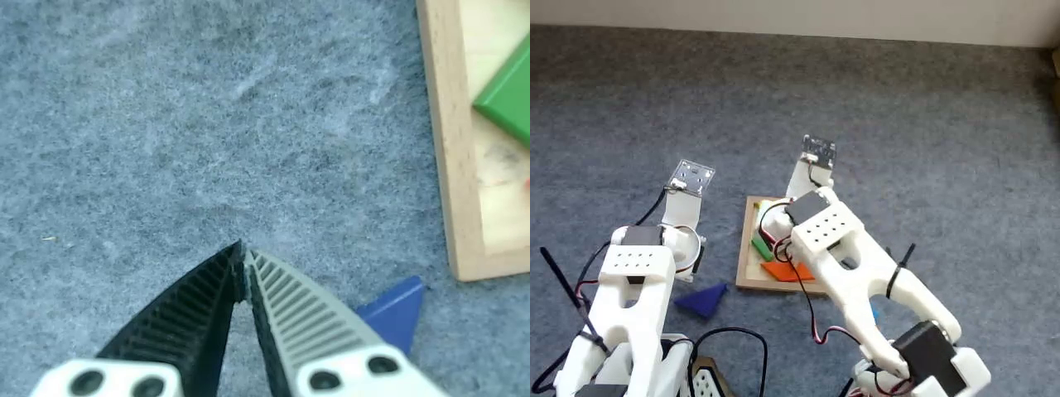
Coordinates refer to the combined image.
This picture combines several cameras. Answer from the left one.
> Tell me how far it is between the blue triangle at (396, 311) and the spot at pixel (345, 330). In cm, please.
6.3 cm
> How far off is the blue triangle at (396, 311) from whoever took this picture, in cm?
13.5 cm
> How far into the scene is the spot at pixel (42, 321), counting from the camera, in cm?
15.8 cm
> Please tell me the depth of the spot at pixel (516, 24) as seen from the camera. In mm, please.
117 mm
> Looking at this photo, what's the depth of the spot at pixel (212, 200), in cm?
14.0 cm
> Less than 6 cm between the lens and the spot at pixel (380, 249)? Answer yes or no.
no
